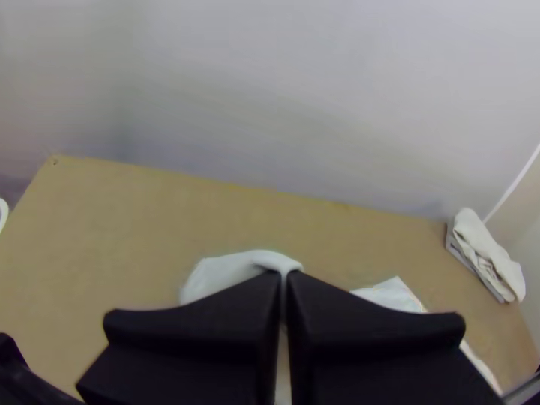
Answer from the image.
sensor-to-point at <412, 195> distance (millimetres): 696
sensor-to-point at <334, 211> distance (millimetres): 507
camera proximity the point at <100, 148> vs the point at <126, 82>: point at <126, 82>
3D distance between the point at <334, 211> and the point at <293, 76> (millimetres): 275
